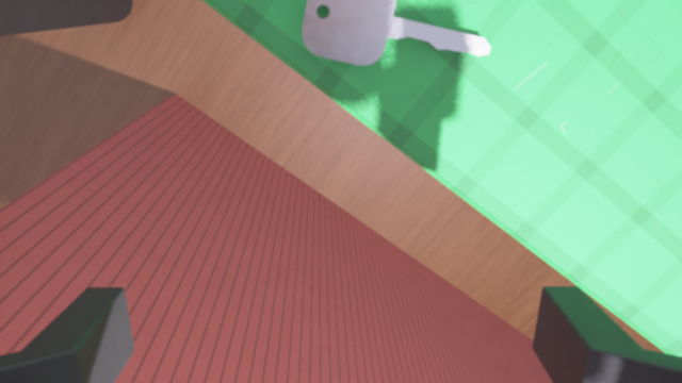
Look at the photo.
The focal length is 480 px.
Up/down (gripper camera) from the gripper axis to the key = up
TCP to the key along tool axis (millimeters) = 50
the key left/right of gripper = right
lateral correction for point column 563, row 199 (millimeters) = 83 right
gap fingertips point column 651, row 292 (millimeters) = 143
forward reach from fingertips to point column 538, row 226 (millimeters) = 58
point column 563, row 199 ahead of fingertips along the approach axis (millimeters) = 58
